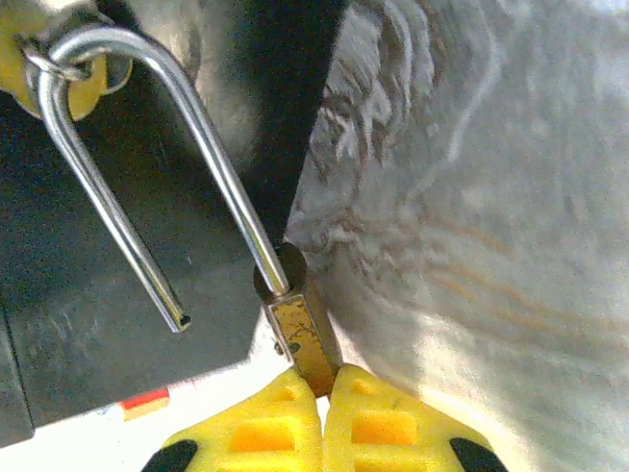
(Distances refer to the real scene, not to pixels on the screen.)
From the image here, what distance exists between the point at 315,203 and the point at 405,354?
0.148 feet

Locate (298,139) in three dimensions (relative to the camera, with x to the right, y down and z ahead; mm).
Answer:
(-4, -24, 103)

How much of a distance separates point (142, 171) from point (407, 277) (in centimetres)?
6.5

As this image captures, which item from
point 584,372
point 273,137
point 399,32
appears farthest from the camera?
point 273,137

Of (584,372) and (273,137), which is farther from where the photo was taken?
(273,137)

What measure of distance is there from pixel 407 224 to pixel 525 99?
0.105 ft

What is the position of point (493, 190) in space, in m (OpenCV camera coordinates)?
(0.030, -0.008, 0.067)

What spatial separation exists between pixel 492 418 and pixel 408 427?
0.66 inches

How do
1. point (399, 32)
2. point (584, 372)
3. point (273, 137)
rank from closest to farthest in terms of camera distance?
1. point (584, 372)
2. point (399, 32)
3. point (273, 137)

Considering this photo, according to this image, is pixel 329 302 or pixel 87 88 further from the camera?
pixel 329 302

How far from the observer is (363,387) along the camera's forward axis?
8.3 cm

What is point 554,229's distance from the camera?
0.06m

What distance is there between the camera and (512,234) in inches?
2.58

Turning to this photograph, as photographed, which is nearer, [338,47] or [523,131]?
[523,131]

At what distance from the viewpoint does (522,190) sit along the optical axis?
0.06 meters

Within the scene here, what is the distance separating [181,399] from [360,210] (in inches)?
8.23

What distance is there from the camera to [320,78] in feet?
0.32

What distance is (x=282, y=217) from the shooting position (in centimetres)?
11.9

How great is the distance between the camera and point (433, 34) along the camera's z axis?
0.07 meters

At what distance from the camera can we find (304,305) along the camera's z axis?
0.08m

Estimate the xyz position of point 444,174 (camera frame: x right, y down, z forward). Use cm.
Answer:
(2.4, -1.1, 7.5)

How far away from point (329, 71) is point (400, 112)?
0.03m

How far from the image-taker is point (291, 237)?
12.1 centimetres
